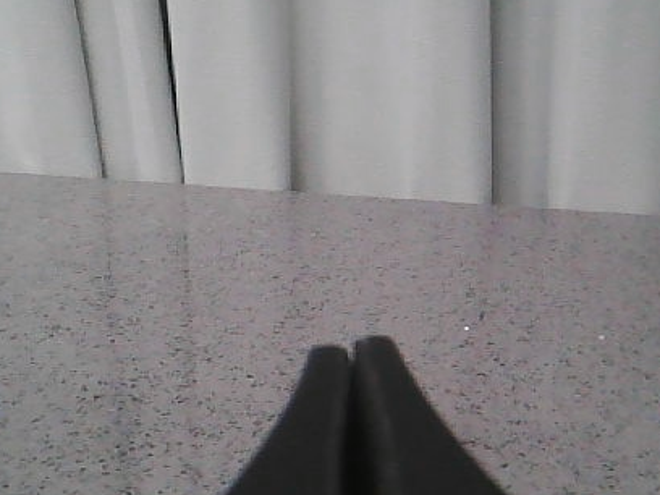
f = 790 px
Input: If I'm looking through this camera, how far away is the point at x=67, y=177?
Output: I'd say 0.703 m.
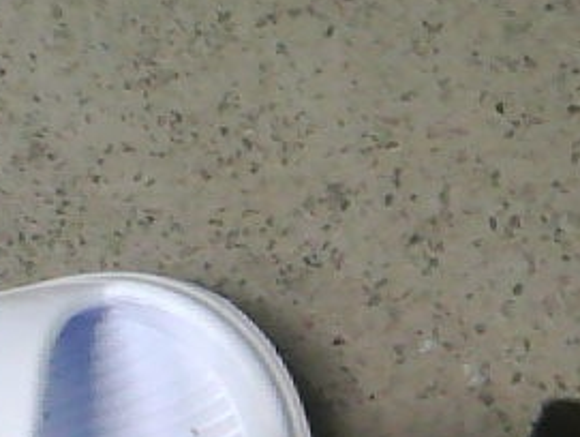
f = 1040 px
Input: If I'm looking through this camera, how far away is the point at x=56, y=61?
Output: I'd say 0.303 m.
